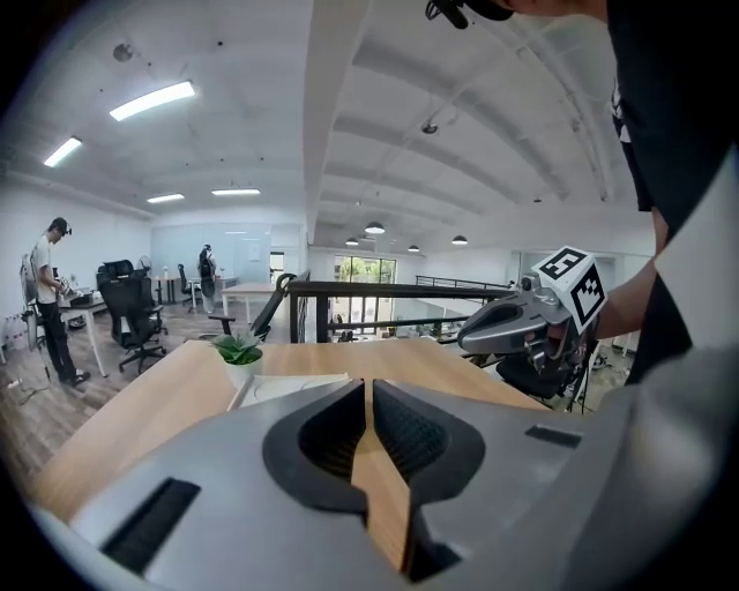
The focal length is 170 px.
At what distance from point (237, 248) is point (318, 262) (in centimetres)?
270.5

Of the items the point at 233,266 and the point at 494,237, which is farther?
the point at 494,237

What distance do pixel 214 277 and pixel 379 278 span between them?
5220mm

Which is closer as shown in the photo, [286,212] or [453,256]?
[286,212]

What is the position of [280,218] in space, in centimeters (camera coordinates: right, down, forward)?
(-265.7, -230.5, 470.4)

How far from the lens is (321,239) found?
6272 mm

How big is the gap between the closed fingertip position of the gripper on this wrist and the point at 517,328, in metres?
0.18

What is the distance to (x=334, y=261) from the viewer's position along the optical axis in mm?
6259

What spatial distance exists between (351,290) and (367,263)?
5.71 m

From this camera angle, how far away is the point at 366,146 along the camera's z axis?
3.00 meters

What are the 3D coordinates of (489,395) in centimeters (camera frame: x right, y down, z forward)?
(37.2, 31.0, 43.2)

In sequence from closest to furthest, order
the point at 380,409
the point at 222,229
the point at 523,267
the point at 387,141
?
the point at 380,409
the point at 387,141
the point at 222,229
the point at 523,267

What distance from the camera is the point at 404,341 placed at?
34.20 inches

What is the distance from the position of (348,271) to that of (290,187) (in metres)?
3.38

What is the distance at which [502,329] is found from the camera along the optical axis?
0.18m

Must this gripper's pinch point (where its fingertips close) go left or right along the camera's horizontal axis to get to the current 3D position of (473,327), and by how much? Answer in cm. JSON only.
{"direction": "right", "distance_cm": 13.0}

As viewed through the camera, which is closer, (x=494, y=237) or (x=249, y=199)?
(x=249, y=199)

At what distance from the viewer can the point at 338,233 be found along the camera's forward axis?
6.43 m

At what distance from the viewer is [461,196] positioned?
460.3 centimetres

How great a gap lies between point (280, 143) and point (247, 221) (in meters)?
2.53

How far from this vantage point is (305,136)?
110.7 centimetres

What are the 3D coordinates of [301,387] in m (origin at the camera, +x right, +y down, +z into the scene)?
(-0.151, 0.211, 0.358)

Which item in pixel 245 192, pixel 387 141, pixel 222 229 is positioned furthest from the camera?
pixel 222 229

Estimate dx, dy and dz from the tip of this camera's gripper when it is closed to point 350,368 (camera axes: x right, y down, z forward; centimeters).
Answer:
(-7.1, 20.7, 47.6)

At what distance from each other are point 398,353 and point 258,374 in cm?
53.9

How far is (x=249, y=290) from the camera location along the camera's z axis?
2.16m

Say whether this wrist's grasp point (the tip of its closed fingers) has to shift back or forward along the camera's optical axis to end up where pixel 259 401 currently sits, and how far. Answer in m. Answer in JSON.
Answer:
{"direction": "forward", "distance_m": 0.179}
